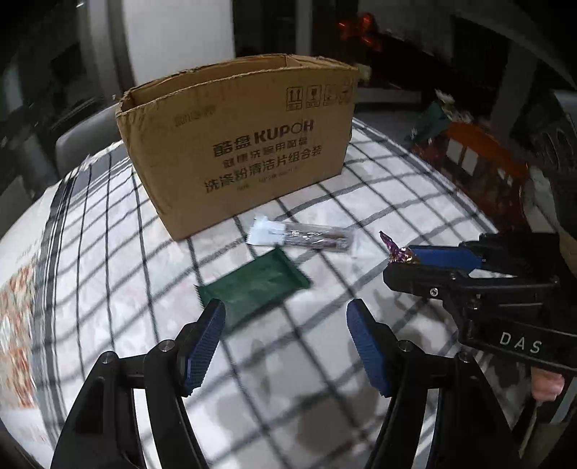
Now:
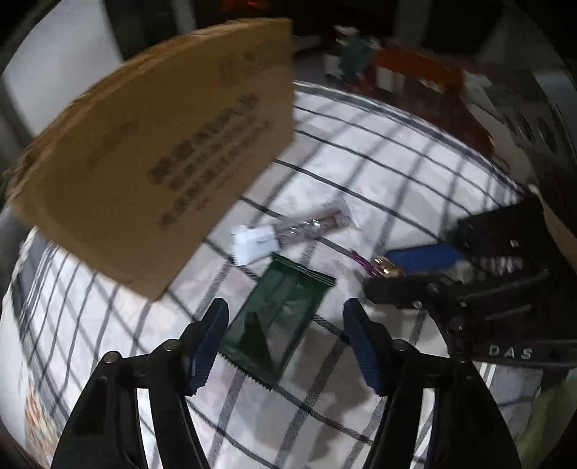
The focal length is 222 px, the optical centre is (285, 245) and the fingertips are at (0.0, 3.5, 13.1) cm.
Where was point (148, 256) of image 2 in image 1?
[188, 203]
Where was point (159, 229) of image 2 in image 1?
[204, 189]
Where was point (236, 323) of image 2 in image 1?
[222, 280]
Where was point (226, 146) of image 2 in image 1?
[277, 152]
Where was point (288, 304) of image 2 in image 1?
[266, 283]
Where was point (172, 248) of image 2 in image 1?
[207, 207]
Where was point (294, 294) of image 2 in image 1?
[275, 278]
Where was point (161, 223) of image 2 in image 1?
[207, 185]
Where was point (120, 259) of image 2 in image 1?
[167, 195]
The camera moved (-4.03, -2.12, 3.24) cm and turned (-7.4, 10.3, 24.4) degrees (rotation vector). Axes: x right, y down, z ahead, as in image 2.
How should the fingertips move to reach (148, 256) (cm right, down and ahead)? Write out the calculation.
Same point in image 1: (188, 203)
Lens distortion: too large to triangulate
Depth by eye ≈ 13.5 cm
Right of the camera ≈ -9.7 cm
Down from the camera ≈ 0.8 cm
Offset = (right, down, depth) - fingertips = (-9.7, 0.8, 13.5) - (0.0, 3.5, 13.1) = (-9.7, -2.7, 0.4) cm
Would closing now pinch that exact spot? no
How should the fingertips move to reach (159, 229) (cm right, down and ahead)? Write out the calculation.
Same point in image 1: (204, 189)
Lens distortion: too large to triangulate
Depth by eye ≈ 13.5 cm
Right of the camera ≈ -8.7 cm
Down from the camera ≈ -1.1 cm
Offset = (right, down, depth) - fingertips = (-8.7, -1.1, 13.5) - (0.0, 3.5, 13.1) = (-8.7, -4.6, 0.4) cm
Would closing now pinch that exact spot? no
